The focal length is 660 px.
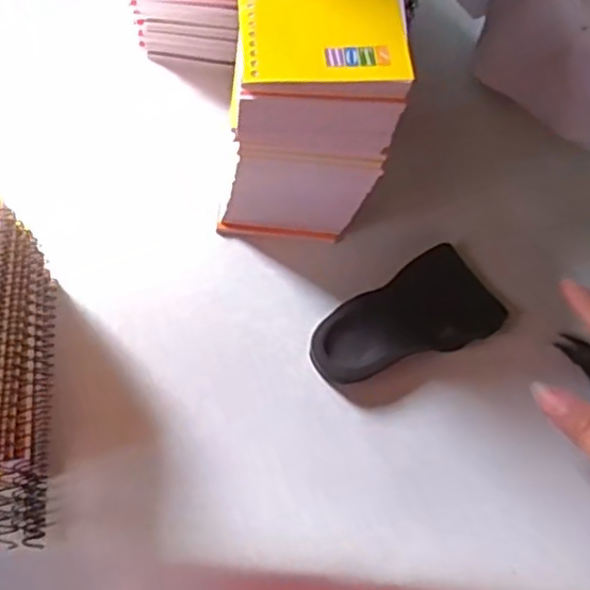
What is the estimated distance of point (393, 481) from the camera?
1.331 feet

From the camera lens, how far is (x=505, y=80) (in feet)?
1.64

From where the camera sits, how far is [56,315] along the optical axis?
0.41 m

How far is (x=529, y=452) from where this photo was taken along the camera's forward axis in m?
0.41

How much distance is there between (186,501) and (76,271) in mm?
161

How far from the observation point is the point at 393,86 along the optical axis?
323mm

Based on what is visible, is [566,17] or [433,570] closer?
[433,570]

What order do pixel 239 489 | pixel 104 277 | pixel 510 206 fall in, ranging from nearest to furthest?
pixel 239 489 → pixel 104 277 → pixel 510 206

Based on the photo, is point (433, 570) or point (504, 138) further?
point (504, 138)

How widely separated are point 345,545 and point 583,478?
0.13 metres

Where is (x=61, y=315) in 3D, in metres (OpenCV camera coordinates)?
(-0.149, 0.014, 0.409)

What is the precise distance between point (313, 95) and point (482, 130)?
0.21 metres

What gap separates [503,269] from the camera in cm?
46.5

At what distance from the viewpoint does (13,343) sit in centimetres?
32.7

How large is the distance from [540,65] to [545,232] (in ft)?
0.37

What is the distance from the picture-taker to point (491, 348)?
44.5 centimetres

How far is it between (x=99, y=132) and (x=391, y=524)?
13.14 inches

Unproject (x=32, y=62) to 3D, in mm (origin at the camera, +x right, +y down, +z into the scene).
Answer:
(-218, -195, 509)

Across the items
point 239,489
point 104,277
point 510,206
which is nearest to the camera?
point 239,489

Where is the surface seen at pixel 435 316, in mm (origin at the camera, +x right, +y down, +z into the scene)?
(81, 11, 434)

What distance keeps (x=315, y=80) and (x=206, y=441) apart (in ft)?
0.70

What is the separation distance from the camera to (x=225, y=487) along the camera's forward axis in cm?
39.1
